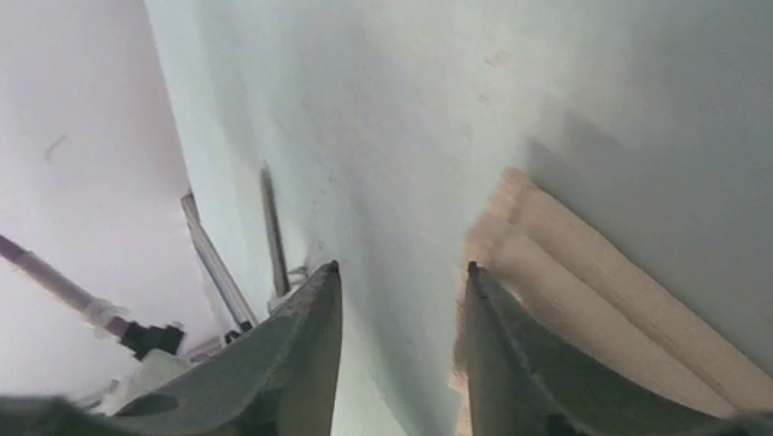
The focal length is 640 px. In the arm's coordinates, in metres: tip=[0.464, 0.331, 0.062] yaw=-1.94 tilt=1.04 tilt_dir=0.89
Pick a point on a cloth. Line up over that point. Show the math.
Cloth: pixel (599, 301)
Where the gripper would land: (504, 229)
Offset right in the picture ≈ 0.028 m
Offset up in the picture ≈ -0.005 m
Picture right, in the arm's axes = (cos(yaw), sin(yaw)) = (cos(-1.94), sin(-1.94)) = (-0.361, -0.933)
Picture up, in the arm's axes = (-sin(yaw), cos(yaw)) = (0.933, -0.361)
Move = offset right · picture right + offset up · picture up = 0.028 · (-0.361, -0.933) + (-0.005) · (0.933, -0.361) = (-0.015, -0.024) m
New position = tip + move = (0.464, 0.331) + (-0.015, -0.024) = (0.449, 0.307) m
Distance to move = √((-0.015)² + (-0.024)²) = 0.028 m
Already lined up (within 0.02 m)? 0.028 ≥ 0.02, so no
